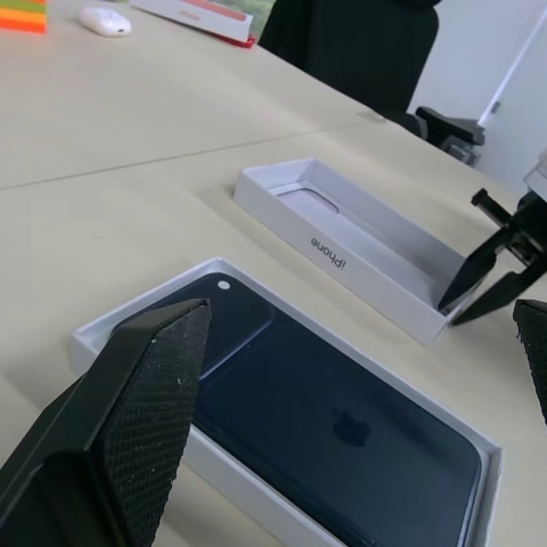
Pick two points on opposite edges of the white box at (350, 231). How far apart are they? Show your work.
Actual size: about 17.6 cm
Endpoints: (264, 166), (458, 312)
Size in the image = sqrt((458 - 264)^2 + (312 - 166)^2) = 243 px
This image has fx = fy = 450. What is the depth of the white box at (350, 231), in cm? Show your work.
Depth = focal length * actual size / size in the image = 450 * 17.6 / 243 = 32.6 cm
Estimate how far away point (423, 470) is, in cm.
18.1
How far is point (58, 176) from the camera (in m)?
0.266
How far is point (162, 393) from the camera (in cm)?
7.5
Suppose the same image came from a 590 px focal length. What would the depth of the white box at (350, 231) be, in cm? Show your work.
Depth = focal length * actual size / size in the image = 590 * 17.6 / 243 = 42.7 cm
